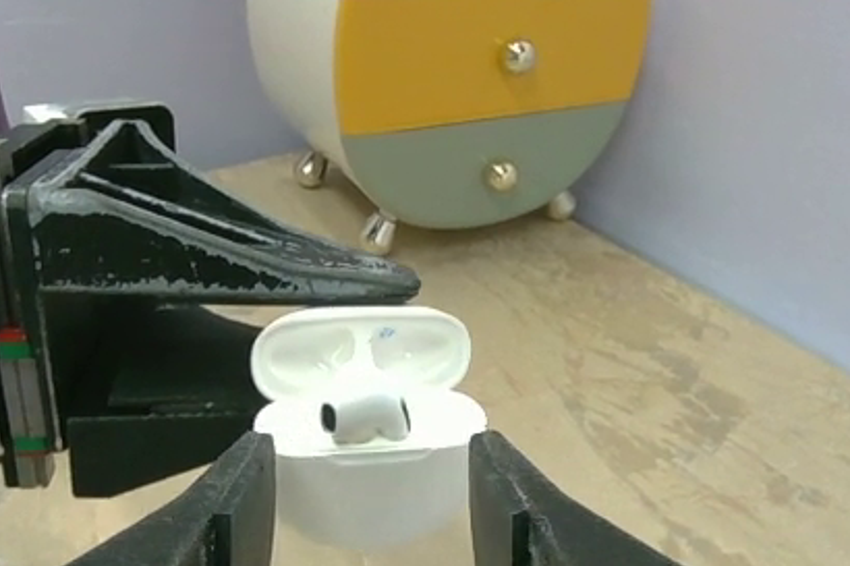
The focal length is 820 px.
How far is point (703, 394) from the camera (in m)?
0.456
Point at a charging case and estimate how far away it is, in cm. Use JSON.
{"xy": [380, 494], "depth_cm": 16.4}
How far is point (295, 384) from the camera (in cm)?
17.3
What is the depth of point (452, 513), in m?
0.171
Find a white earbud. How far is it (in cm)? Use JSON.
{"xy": [376, 413], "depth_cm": 16.0}
